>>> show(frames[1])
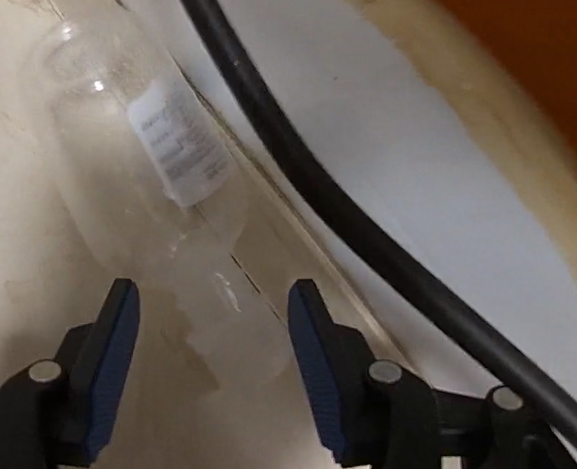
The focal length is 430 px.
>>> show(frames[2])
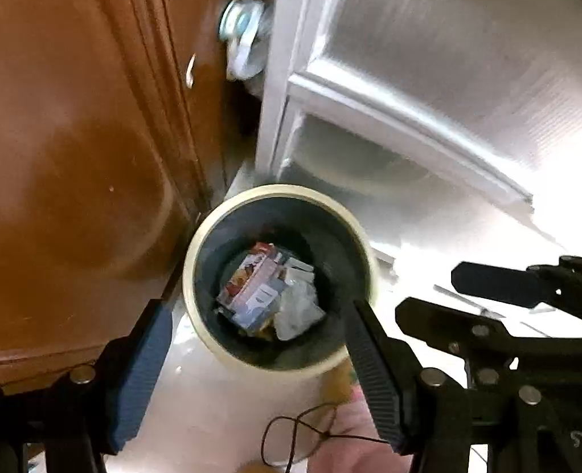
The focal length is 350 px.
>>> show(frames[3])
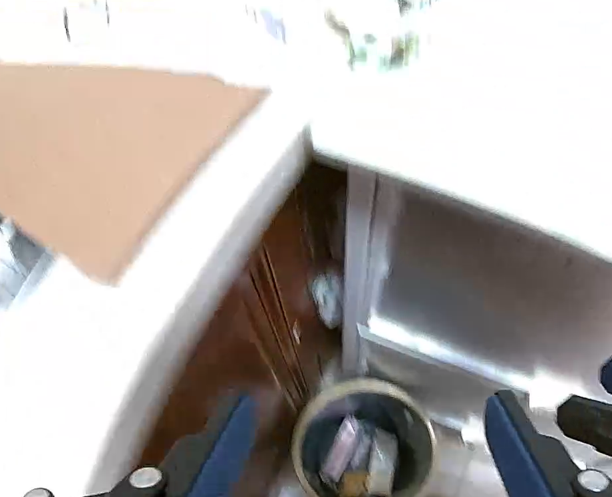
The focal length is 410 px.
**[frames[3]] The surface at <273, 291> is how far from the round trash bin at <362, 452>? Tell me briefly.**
20.5 in or so.

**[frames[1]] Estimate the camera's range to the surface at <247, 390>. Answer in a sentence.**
The surface at <247, 390> sits about 6.0 in away.

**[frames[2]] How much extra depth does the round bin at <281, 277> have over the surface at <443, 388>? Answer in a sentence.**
The round bin at <281, 277> is 18.5 in farther back.

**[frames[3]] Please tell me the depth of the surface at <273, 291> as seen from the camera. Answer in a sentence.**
Its depth is about 14.6 in.

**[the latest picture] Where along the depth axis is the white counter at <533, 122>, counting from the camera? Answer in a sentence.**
The camera is 9.9 in from the white counter at <533, 122>.

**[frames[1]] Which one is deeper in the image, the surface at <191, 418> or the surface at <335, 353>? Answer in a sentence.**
The surface at <191, 418> is further away.

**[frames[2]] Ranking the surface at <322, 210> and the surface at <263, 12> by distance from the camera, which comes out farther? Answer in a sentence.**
The surface at <322, 210> is further.

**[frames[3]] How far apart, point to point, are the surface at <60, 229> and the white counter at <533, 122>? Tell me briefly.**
roughly 12.4 in

